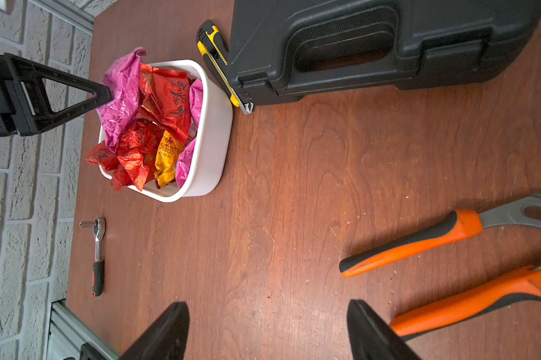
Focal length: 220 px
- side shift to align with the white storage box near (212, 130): 0.07 metres left
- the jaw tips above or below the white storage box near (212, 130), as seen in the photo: Below
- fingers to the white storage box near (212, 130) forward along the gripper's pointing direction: 0.20 metres
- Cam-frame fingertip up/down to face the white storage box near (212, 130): Up
